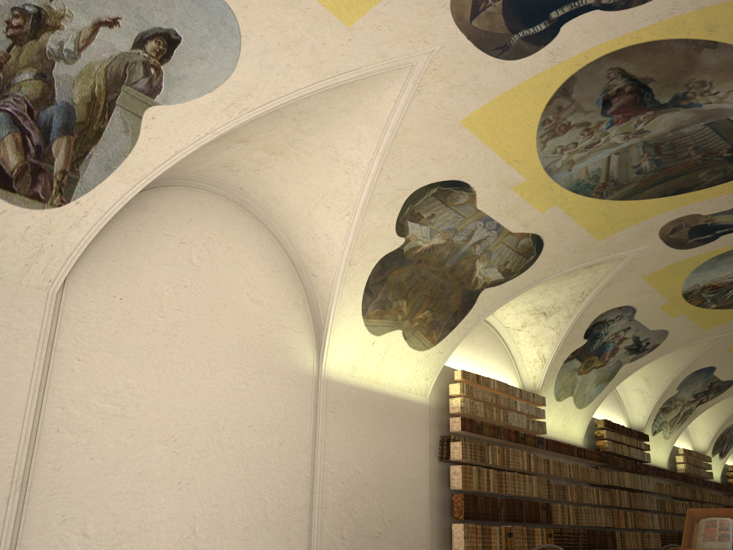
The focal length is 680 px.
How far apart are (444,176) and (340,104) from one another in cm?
233

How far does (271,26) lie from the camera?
7843 millimetres

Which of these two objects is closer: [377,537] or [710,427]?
[377,537]

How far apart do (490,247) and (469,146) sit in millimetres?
2845

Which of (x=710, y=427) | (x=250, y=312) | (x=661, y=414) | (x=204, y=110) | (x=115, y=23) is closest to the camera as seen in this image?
(x=115, y=23)

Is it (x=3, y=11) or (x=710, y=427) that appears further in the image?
(x=710, y=427)

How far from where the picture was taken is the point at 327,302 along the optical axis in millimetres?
11472

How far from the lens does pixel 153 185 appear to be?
31.9 ft

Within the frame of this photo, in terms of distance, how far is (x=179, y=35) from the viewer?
758 cm

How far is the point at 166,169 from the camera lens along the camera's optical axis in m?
8.57

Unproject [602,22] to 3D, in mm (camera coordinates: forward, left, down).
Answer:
(8335, -2883, -3087)

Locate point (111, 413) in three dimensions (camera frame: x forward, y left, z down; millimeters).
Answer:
(8442, 3187, 1730)

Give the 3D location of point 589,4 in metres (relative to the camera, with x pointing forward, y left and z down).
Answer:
(8.07, -2.65, -3.20)

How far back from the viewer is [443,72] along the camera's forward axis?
8988 mm

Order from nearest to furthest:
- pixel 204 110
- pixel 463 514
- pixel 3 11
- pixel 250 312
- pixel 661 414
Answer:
1. pixel 3 11
2. pixel 204 110
3. pixel 250 312
4. pixel 463 514
5. pixel 661 414

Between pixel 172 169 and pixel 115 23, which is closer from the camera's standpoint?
pixel 115 23

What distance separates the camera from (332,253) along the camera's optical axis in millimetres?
11200

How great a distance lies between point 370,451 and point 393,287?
295 centimetres

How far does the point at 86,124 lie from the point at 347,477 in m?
6.91

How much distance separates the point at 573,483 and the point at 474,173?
36.5ft

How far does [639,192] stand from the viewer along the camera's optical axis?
1224cm

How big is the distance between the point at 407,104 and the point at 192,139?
292 cm

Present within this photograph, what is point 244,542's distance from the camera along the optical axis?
31.4ft
